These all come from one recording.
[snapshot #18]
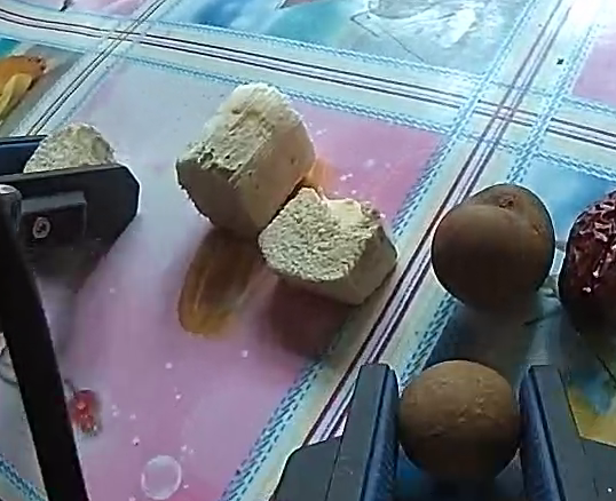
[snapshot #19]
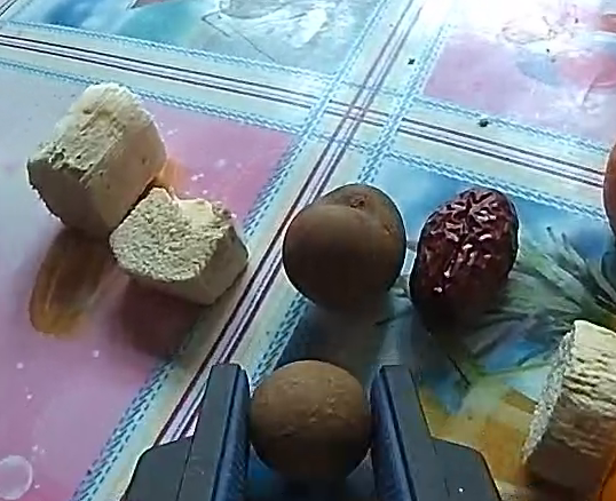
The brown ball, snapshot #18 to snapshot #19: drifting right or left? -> left
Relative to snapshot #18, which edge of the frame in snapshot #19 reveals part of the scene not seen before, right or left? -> right
